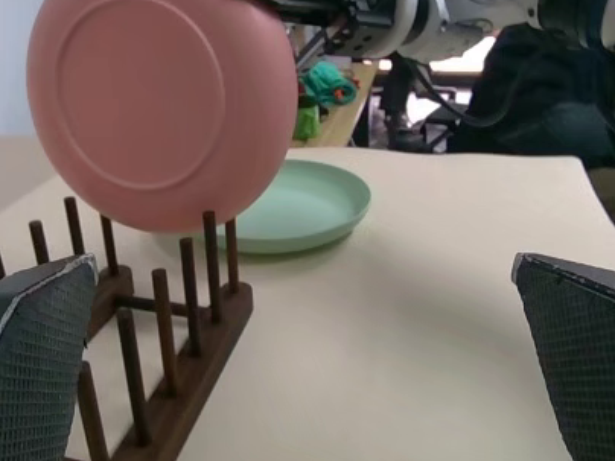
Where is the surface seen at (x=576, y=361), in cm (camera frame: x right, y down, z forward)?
(3.7, 1.8, 8.8)

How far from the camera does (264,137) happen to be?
1.080 ft

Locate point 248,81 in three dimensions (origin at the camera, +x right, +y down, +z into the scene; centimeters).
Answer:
(-3.1, -7.9, 31.6)

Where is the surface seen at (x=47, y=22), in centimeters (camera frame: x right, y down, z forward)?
(-14.5, -11.7, 32.2)

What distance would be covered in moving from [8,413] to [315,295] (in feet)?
1.190

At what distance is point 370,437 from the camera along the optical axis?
1.008ft

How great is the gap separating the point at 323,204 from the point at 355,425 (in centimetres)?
28.4

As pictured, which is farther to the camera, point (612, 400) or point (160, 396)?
point (160, 396)

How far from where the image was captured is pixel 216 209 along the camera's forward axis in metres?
0.353

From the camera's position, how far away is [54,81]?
331 mm

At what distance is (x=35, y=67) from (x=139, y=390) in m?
0.195

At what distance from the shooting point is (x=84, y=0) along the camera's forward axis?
312mm

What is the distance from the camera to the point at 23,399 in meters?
0.071

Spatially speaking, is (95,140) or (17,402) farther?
(95,140)

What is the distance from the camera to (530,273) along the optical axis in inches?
4.07

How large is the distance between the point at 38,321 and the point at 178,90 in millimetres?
262

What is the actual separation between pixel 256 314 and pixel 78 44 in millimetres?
201

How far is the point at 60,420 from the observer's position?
0.081 m

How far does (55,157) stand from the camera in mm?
354

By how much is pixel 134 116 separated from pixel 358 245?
0.228 m
